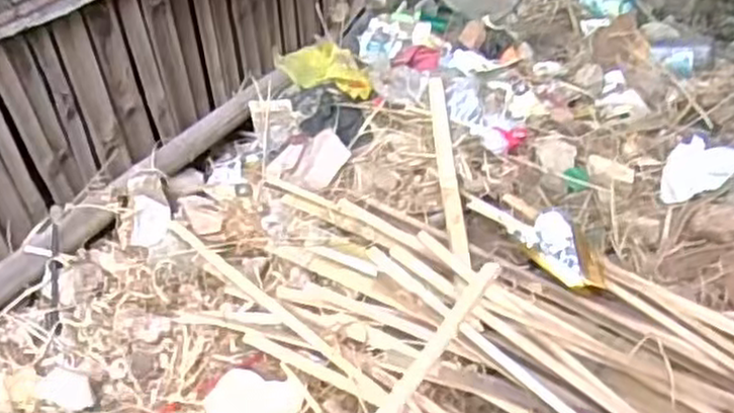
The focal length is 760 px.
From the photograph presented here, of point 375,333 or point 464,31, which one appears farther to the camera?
point 464,31

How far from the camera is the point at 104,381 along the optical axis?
2.888 feet

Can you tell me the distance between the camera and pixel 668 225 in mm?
1075

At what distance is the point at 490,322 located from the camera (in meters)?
0.896

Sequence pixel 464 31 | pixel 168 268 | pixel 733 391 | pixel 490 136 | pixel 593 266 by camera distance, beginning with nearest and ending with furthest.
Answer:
1. pixel 733 391
2. pixel 593 266
3. pixel 168 268
4. pixel 490 136
5. pixel 464 31

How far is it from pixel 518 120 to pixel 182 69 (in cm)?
53.7

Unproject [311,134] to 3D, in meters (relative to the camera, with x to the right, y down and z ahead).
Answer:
(-0.091, -0.119, 1.253)

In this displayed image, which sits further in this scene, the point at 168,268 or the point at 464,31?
the point at 464,31

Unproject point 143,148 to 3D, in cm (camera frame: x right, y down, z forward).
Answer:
(-33.5, -8.7, 113.5)

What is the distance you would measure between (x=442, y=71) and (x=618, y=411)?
2.308 ft

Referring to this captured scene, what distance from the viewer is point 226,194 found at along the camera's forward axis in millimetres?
1160

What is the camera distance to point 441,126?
122.0cm

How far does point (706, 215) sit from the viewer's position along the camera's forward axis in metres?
1.063

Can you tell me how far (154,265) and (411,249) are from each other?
1.166 feet

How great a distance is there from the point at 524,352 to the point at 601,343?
0.091m

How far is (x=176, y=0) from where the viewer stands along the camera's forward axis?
44.09 inches

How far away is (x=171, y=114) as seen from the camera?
3.857ft

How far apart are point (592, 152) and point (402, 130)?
0.301 m

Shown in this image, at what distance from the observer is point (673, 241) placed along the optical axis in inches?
41.62

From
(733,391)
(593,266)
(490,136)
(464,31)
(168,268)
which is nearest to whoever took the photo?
(733,391)

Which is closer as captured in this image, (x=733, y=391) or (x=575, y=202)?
(x=733, y=391)

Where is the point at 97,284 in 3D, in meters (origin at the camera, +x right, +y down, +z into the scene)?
(-0.348, 0.101, 0.979)

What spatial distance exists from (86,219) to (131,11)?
11.60 inches
